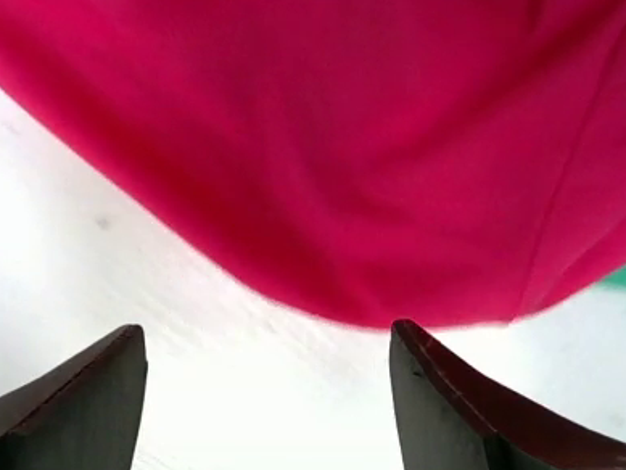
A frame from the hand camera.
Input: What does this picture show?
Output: A reddish-pink piece of fabric lies on a white surface, with two dark gripper fingers at the bottom of the view.
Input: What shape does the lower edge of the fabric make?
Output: A rounded curve
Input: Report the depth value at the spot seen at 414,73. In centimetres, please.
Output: 17.8
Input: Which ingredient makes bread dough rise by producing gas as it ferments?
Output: Yeast
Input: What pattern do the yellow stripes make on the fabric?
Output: The fabric has no yellow stripes; it is plain reddish-pink.
